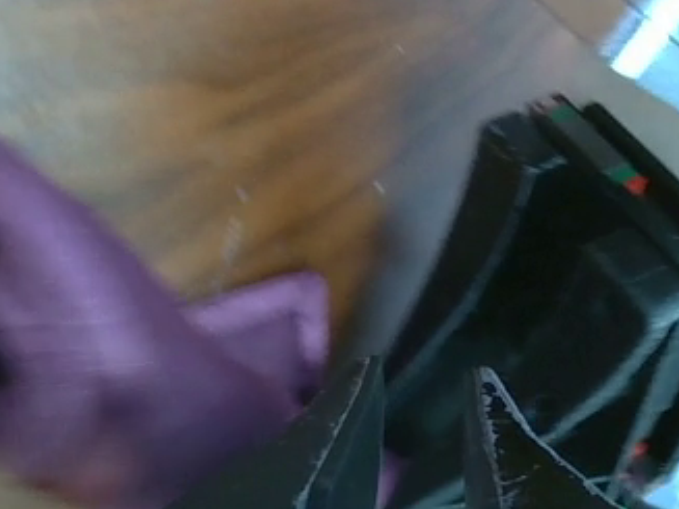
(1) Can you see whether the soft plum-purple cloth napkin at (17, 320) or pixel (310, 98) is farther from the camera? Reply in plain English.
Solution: Pixel (310, 98) is more distant.
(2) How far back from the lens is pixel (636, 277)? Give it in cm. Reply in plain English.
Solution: Looks like 15.2 cm.
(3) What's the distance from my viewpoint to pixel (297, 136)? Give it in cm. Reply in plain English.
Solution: Maybe 19.2 cm.
